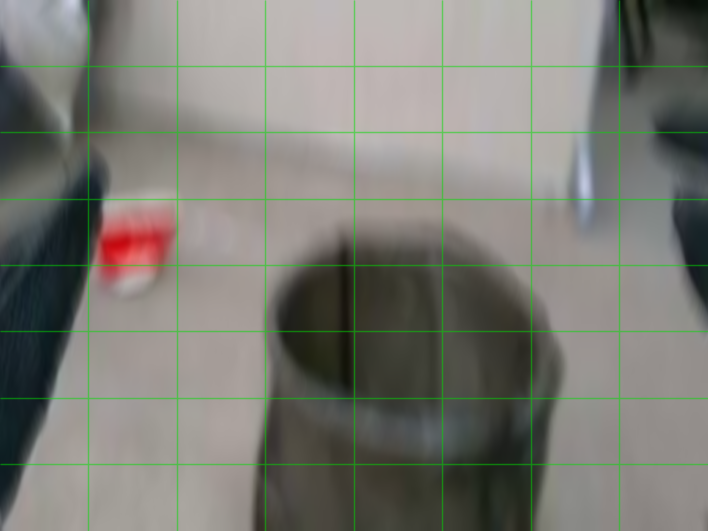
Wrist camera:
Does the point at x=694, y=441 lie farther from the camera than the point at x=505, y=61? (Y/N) N
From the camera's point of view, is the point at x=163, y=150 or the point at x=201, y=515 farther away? The point at x=163, y=150
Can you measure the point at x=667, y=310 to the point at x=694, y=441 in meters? Approximately 0.3m
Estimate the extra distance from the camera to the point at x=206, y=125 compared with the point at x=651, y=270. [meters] Approximately 0.3m
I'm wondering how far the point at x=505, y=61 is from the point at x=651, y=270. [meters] Approximately 0.5m
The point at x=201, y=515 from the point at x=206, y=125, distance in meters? Approximately 1.0m
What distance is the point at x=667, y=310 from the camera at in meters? Approximately 1.2m
